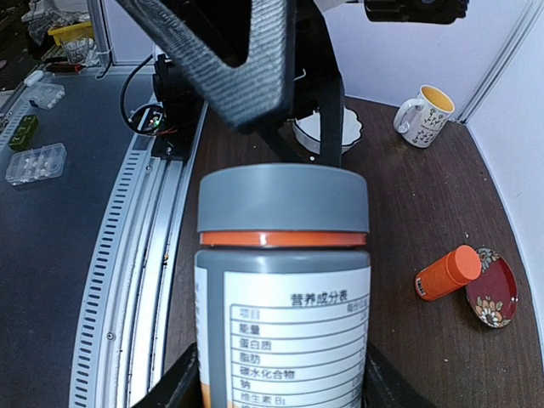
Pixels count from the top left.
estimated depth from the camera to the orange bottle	12.9 inches
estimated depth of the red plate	16.2 inches
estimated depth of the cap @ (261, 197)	2.4 inches
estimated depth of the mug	20.7 inches
